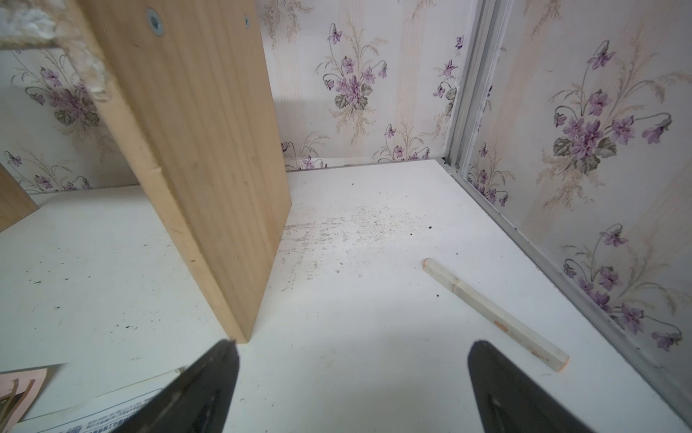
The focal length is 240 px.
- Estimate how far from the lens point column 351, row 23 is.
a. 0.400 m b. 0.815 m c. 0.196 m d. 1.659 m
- a
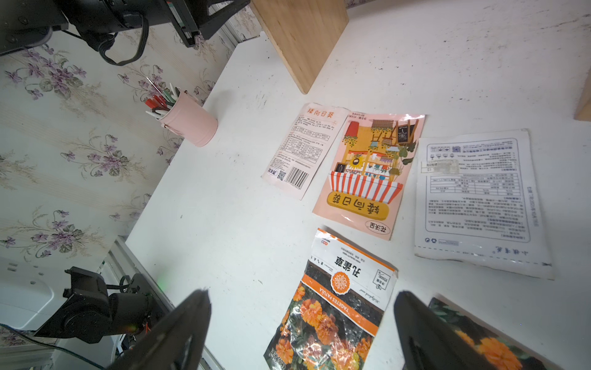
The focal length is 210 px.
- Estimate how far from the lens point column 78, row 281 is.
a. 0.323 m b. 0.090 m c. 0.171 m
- a
